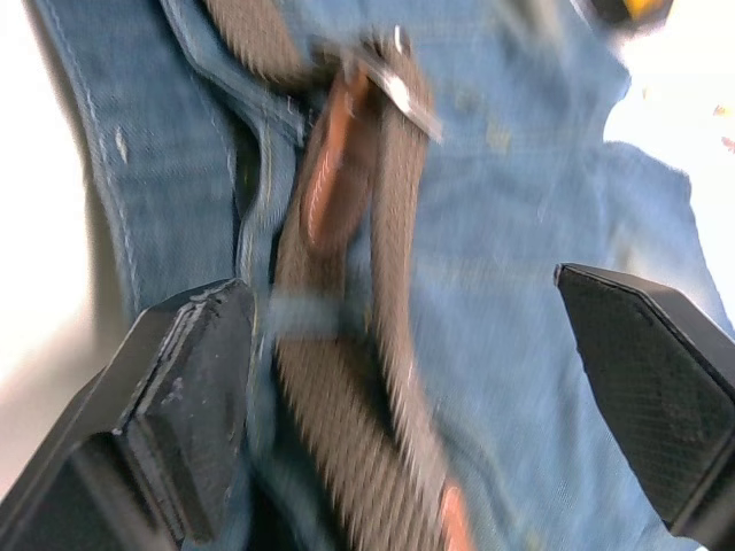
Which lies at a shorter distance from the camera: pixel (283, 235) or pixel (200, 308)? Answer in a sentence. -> Of pixel (283, 235) and pixel (200, 308), the one in front from the camera's view is pixel (200, 308).
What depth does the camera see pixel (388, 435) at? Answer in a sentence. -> The image puts pixel (388, 435) at a depth of 0.096 metres.
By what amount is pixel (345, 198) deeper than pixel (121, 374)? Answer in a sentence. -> Pixel (345, 198) is farther from the camera than pixel (121, 374) by 0.066 metres.
